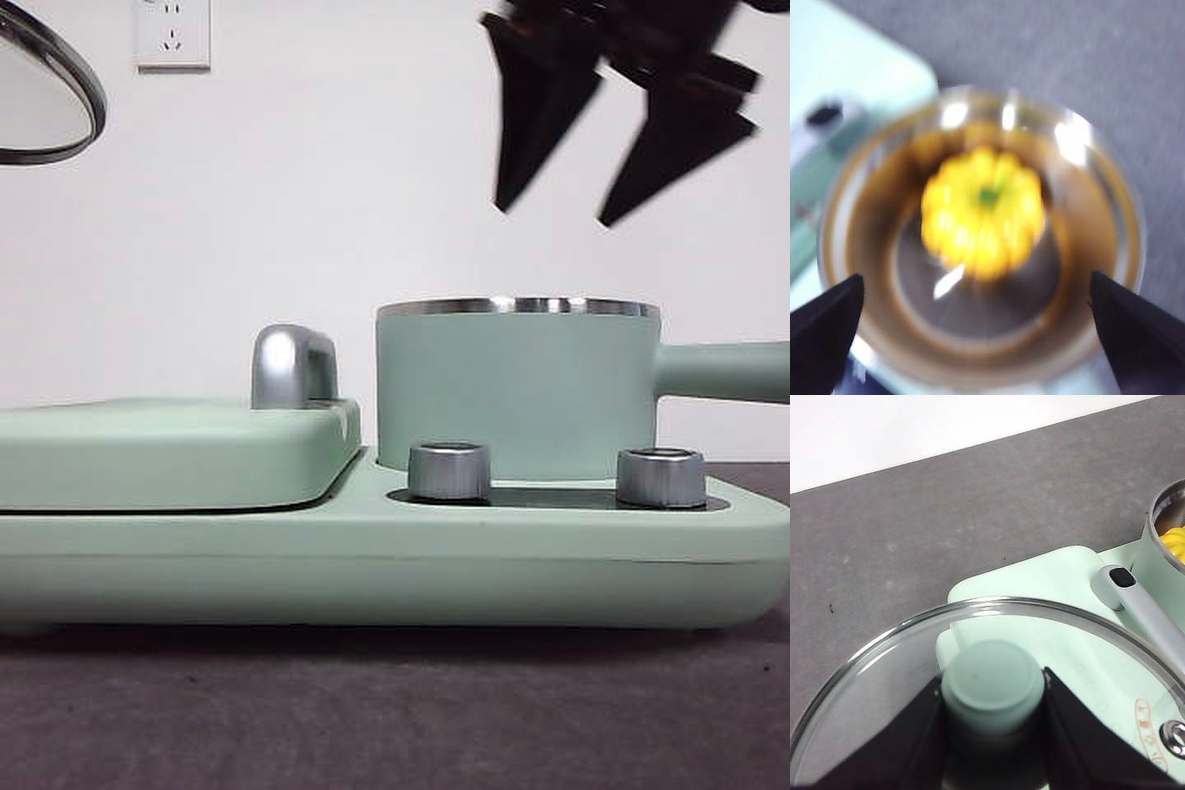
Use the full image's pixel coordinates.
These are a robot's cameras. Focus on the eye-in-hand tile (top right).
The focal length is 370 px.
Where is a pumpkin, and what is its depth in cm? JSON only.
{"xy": [981, 210], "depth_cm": 22.0}
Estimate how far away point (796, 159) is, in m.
0.209
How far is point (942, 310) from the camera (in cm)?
23.8
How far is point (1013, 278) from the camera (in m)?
0.257
